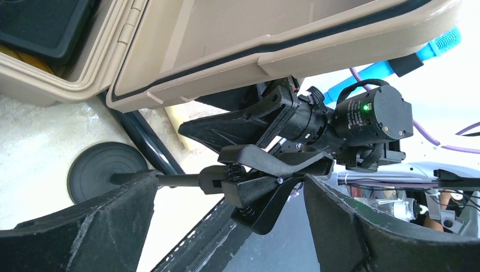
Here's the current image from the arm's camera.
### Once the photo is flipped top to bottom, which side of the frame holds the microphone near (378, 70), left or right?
right

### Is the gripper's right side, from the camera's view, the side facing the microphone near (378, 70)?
yes

